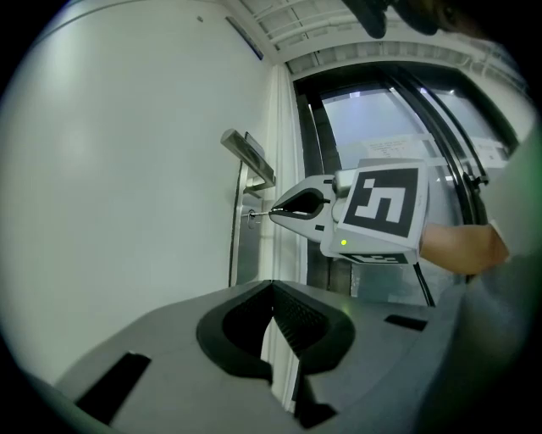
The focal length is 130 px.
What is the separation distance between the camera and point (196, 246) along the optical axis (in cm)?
14.8

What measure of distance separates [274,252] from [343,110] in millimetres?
1012

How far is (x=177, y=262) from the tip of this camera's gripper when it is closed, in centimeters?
11.9

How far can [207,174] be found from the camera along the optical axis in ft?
0.563

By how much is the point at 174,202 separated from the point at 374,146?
86.5 cm

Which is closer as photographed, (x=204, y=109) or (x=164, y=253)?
(x=164, y=253)

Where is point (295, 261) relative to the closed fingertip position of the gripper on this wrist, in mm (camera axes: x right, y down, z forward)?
(52, 58, 200)

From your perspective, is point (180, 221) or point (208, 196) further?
point (208, 196)

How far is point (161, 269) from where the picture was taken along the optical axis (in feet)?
0.349

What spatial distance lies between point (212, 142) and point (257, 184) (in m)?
0.102

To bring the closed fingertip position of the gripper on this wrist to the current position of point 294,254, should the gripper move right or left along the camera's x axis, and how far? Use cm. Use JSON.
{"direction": "right", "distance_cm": 4.7}

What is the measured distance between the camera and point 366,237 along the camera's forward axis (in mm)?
80

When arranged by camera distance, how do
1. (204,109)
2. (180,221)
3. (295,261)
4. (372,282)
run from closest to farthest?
(180,221)
(204,109)
(295,261)
(372,282)

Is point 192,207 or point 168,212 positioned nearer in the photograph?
point 168,212

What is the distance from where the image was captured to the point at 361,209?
0.295 ft

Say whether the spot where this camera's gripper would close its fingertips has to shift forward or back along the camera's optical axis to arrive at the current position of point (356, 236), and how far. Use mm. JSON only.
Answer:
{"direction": "back", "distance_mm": 23}

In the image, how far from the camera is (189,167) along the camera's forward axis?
0.146m

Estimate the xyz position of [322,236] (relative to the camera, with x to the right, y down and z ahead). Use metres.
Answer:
(0.058, 0.023, 0.141)

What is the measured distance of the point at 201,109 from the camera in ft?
0.512

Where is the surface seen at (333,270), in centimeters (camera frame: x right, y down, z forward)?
(28.4, 25.0, 53.6)

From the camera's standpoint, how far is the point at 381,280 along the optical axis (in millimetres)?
432

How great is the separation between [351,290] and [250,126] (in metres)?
0.723

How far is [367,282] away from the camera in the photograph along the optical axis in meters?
0.459

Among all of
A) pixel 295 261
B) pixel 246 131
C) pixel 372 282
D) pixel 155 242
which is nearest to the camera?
pixel 155 242

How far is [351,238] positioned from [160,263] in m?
0.186

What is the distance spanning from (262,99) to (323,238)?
1.514 feet

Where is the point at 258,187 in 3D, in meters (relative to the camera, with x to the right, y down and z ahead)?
(-0.024, -0.054, 0.228)
